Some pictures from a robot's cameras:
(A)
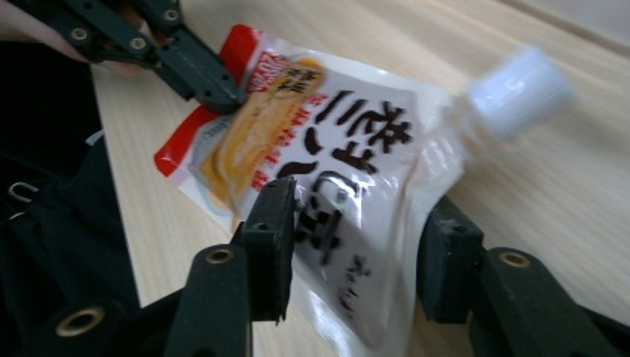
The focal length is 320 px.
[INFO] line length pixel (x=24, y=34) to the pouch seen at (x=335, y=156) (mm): 156
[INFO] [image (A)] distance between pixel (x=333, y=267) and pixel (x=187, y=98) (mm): 117
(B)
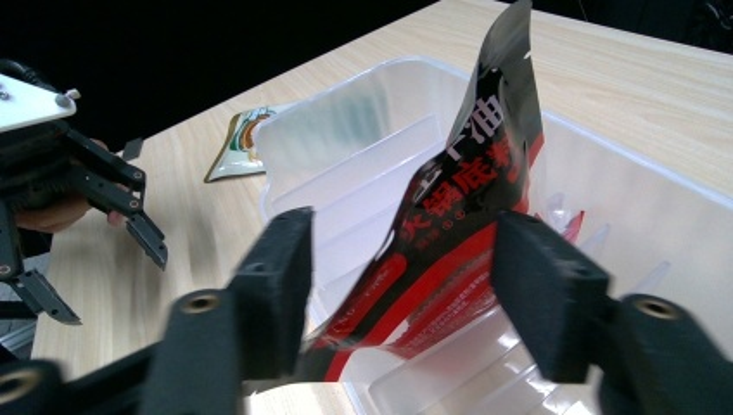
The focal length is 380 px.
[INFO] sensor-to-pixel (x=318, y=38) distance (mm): 1007
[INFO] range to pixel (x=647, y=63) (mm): 339
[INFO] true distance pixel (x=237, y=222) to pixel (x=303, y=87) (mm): 224
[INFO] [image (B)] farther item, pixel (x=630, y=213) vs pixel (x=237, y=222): pixel (x=237, y=222)
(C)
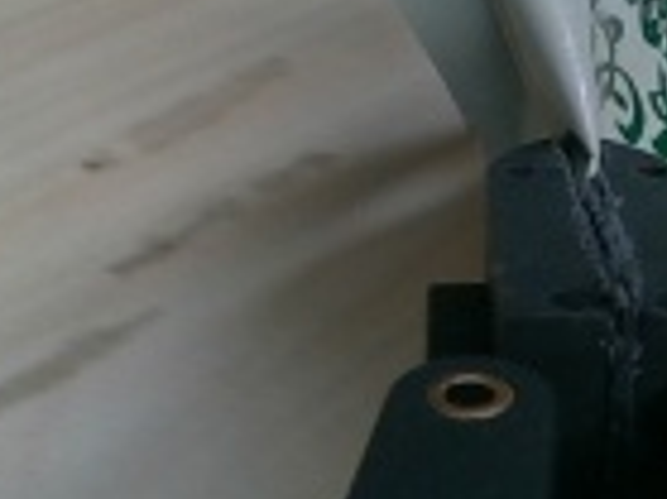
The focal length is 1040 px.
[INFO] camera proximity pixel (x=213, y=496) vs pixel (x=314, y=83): pixel (x=213, y=496)
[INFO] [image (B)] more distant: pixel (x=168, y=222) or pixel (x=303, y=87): pixel (x=303, y=87)
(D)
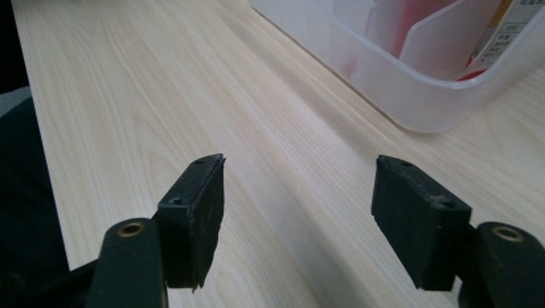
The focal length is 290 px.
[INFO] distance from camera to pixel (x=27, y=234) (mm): 233
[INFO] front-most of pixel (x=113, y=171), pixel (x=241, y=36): pixel (x=113, y=171)
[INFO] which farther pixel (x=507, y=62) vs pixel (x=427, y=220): pixel (x=507, y=62)
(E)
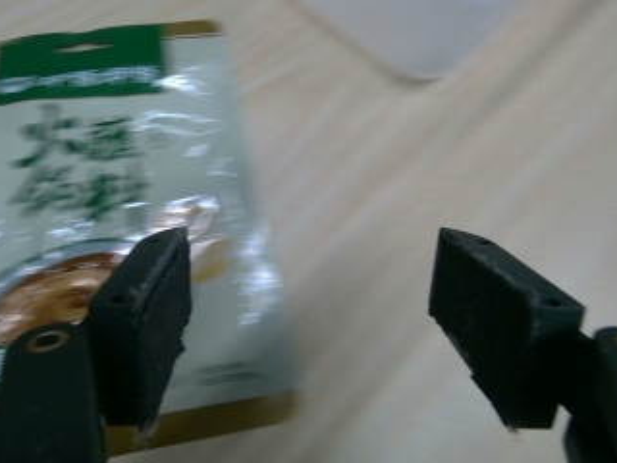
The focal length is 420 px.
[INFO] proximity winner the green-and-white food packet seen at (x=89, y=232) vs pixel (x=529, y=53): green-and-white food packet seen at (x=89, y=232)
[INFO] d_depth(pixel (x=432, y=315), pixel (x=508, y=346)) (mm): 23
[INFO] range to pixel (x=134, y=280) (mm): 72
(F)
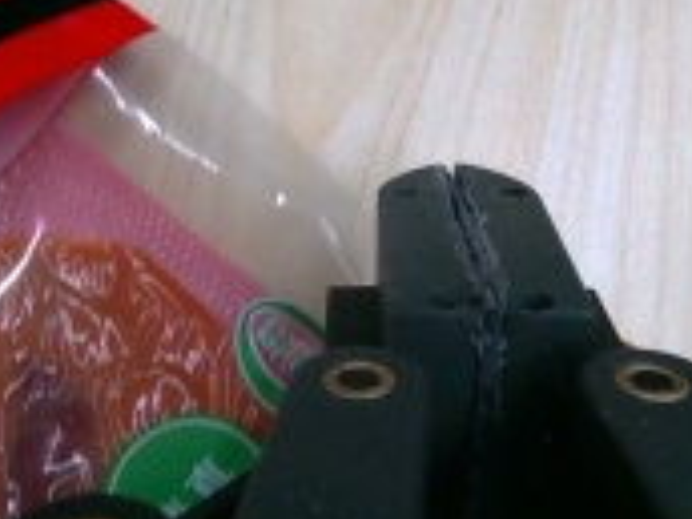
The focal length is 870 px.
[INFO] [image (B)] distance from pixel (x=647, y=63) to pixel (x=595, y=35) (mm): 74
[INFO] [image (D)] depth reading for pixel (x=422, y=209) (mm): 74
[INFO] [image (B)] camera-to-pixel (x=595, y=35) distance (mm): 392
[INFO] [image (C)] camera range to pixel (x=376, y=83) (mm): 237
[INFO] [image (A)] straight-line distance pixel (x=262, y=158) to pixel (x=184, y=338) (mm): 83
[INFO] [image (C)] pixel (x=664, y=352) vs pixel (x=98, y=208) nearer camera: pixel (x=664, y=352)
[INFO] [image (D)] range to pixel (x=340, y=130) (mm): 181
